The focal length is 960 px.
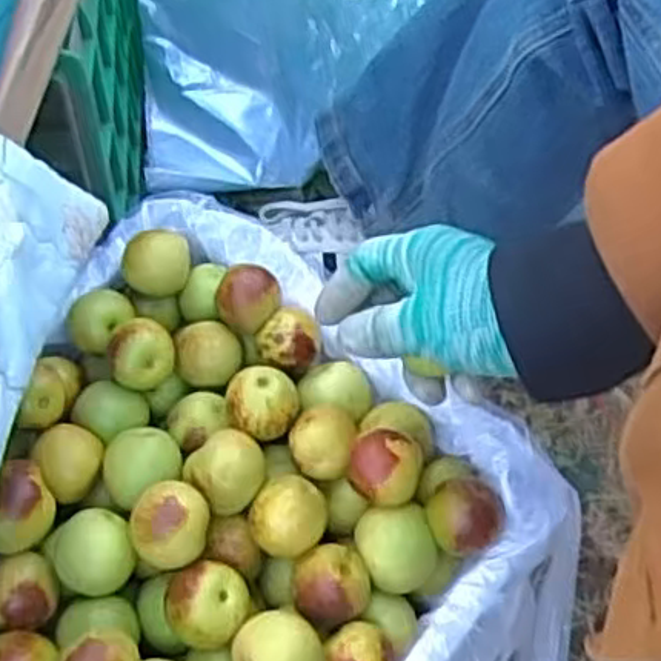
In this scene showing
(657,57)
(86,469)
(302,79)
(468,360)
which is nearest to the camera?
(468,360)

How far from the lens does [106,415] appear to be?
51.5cm

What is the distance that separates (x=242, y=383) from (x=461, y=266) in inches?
5.71

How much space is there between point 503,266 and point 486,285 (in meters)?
0.237

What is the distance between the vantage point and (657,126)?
0.373m

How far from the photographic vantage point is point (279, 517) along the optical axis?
0.475 meters

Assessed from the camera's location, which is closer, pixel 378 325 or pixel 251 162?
pixel 378 325

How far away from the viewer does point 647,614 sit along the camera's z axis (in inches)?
13.75

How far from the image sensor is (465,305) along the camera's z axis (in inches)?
15.71

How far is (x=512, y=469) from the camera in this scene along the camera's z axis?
0.496 metres

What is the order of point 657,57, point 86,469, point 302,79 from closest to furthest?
point 657,57 → point 86,469 → point 302,79

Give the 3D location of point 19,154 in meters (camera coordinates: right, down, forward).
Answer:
(-0.139, -0.078, 0.416)

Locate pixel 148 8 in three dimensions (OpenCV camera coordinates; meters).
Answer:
(-0.156, -0.275, 0.791)

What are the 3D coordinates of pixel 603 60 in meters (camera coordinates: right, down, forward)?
(0.136, -0.136, 0.482)

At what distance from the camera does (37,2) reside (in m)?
0.474

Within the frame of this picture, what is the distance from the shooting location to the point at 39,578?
18.46 inches

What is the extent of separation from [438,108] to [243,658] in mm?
343

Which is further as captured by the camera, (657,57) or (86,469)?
(86,469)

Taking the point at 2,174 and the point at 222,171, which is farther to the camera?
the point at 222,171

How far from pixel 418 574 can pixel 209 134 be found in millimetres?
484

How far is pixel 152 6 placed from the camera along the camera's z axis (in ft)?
2.581

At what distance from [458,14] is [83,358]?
1.006 ft

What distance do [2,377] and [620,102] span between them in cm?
33.3
